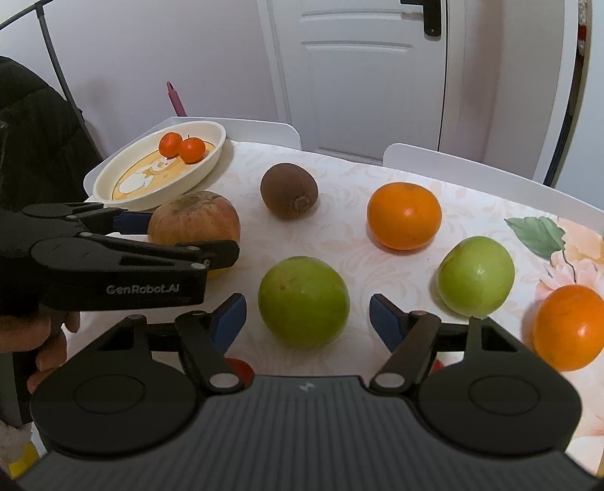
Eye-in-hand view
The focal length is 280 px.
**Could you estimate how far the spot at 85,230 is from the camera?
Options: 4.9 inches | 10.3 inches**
4.9 inches

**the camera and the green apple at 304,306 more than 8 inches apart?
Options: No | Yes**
No

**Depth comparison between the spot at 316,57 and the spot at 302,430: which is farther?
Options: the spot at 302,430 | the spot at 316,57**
the spot at 316,57

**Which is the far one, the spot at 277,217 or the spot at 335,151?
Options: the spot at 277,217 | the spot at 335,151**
the spot at 335,151

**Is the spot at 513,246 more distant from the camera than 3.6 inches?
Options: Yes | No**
Yes

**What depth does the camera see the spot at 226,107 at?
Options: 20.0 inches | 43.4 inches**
43.4 inches

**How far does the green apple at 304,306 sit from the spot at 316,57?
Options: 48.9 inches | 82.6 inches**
48.9 inches

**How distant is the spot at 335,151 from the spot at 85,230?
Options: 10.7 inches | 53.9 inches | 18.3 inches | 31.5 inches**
53.9 inches

